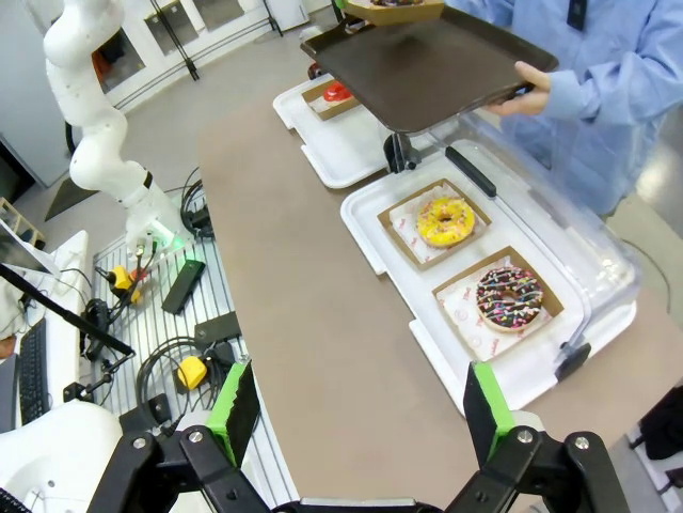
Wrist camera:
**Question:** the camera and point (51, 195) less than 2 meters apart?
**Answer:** No

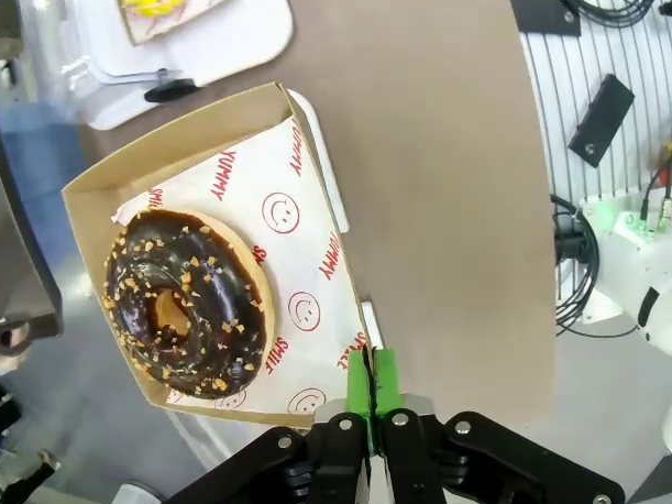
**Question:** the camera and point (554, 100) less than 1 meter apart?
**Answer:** Yes

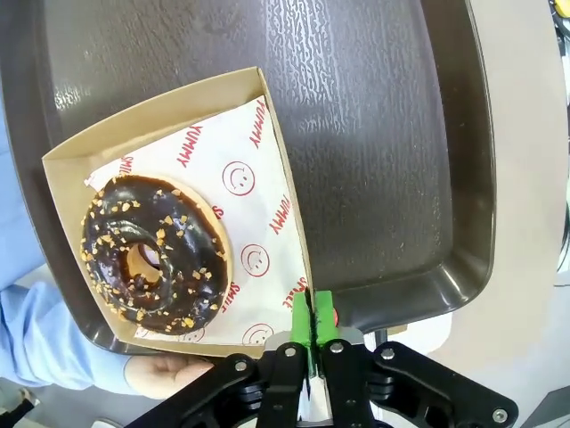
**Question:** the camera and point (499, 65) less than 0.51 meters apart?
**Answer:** Yes

